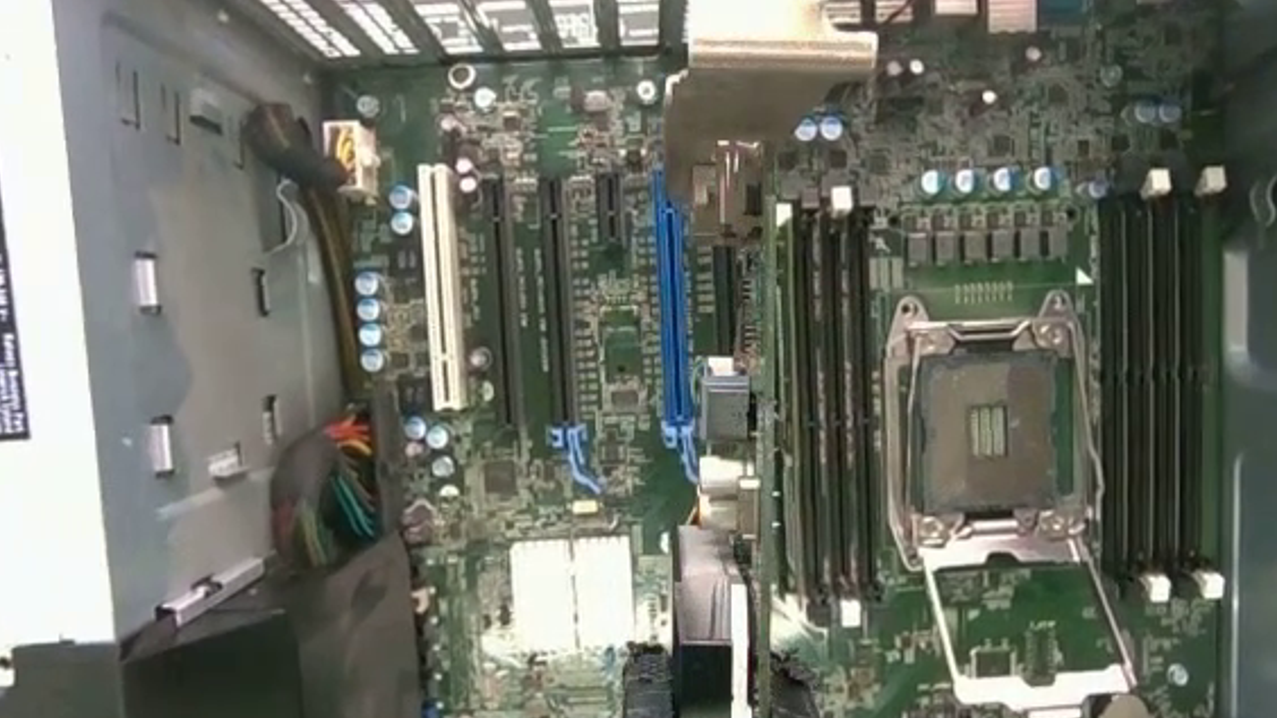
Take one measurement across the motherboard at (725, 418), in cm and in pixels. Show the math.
Physical size ≈ 30.3 cm
Edges: (402, 452), (1212, 368)
Size in pixels = √((1212 - 402)² + (452 - 368)²) = 814 px
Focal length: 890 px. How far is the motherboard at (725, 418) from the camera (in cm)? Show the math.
Depth = focal length · physical size / size in pixels = 890 · 30.3 / 814 = 33.1 cm
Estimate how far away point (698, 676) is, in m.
0.131
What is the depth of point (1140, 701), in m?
0.339
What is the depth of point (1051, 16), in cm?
32.0
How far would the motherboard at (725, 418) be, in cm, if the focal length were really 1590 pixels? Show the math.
Depth = focal length · physical size / size in pixels = 1590 · 30.3 / 814 = 59.2 cm
